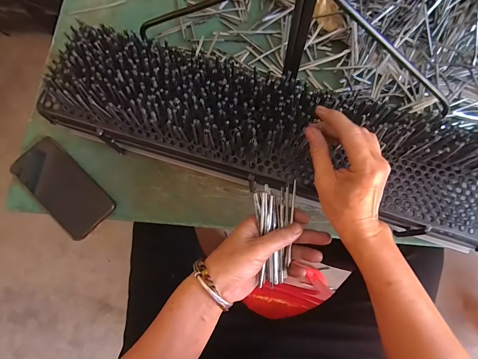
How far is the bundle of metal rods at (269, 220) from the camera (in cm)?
33.7
